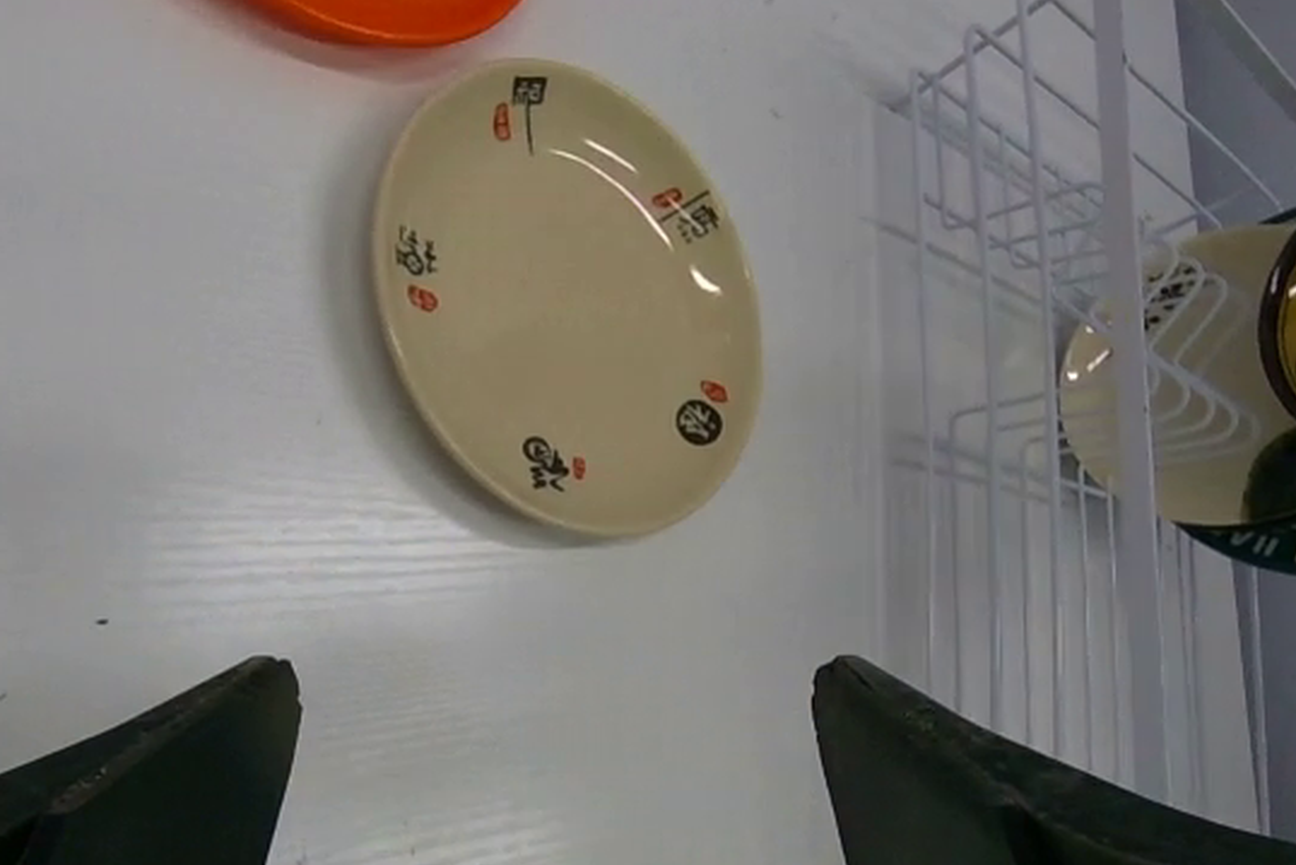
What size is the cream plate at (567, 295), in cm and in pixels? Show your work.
Physical size ≈ 14.8 cm
Opposite edges: (453, 88), (682, 520)
Size in pixels = sqrt((682 - 453)^2 + (520 - 88)^2) = 489 px
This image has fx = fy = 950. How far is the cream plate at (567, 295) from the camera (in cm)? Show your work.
Depth = focal length * physical size / size in pixels = 950 * 14.8 / 489 = 28.8 cm
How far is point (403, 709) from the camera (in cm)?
26.2
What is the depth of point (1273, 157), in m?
0.683
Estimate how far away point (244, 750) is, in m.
0.130
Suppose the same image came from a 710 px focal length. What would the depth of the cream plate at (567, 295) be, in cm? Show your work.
Depth = focal length * physical size / size in pixels = 710 * 14.8 / 489 = 21.5 cm
